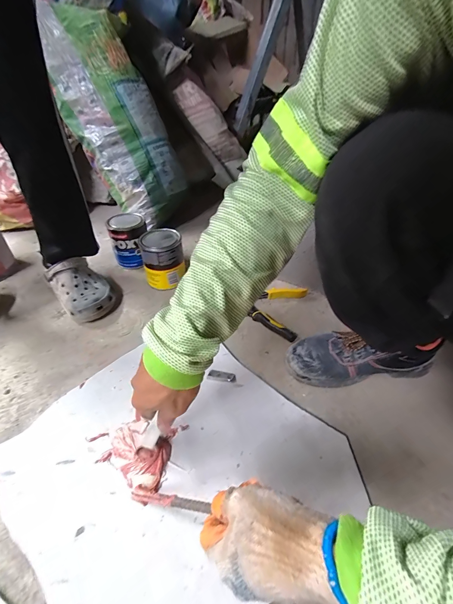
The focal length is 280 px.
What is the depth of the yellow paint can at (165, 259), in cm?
73.0
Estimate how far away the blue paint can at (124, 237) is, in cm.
80.2
